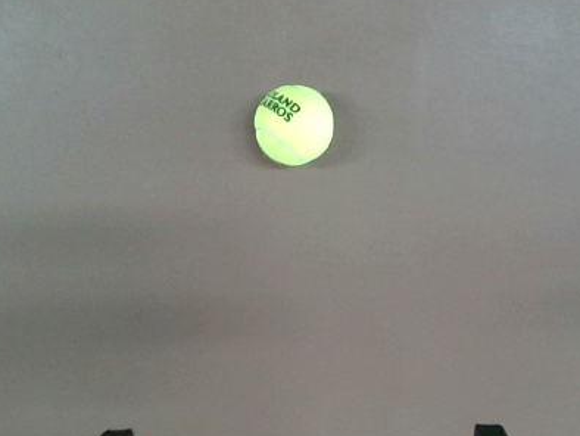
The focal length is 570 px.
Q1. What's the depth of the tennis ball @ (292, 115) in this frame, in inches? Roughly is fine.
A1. 19in

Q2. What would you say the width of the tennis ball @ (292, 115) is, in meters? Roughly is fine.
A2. 0.07m

